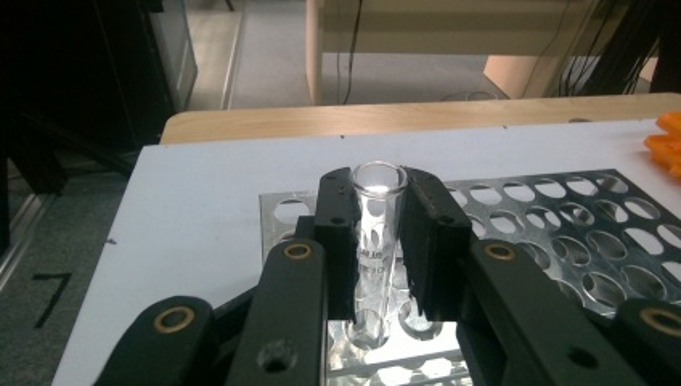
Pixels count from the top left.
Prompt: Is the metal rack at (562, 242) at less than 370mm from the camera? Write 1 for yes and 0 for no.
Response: 1

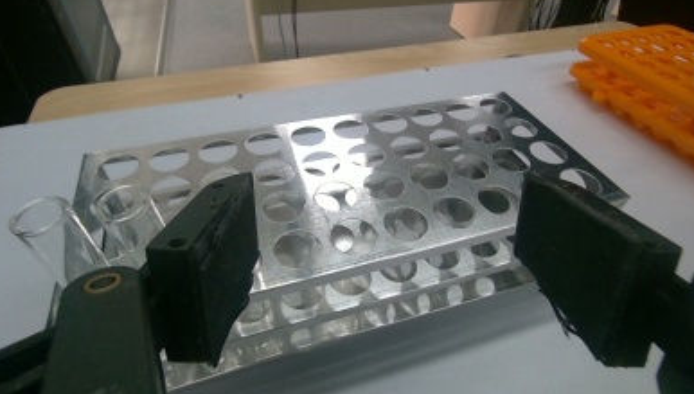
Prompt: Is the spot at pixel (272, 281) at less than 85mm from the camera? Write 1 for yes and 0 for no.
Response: 0

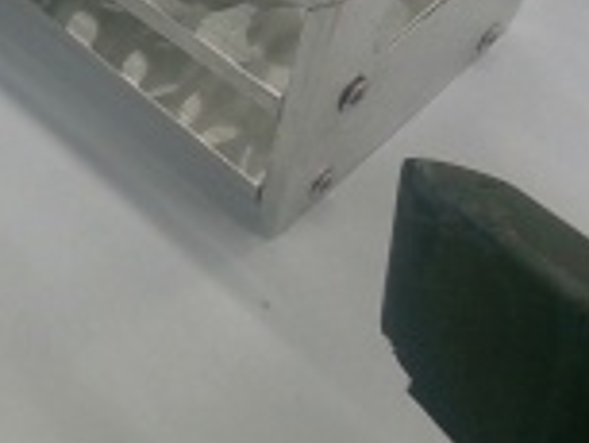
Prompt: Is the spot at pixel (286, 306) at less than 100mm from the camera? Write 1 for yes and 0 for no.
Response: 0

